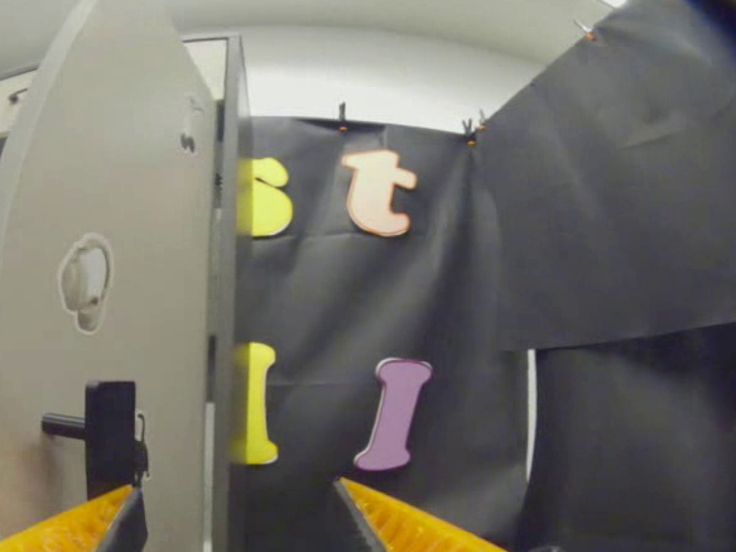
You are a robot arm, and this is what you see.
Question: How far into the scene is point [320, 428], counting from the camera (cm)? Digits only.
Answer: 76.3

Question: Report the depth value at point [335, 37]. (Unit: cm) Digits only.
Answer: 147.7

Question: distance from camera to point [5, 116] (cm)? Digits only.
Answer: 33.8

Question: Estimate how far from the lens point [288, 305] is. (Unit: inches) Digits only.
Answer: 32.1

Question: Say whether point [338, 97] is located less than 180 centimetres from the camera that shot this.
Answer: Yes.

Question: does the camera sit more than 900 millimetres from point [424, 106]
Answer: Yes.

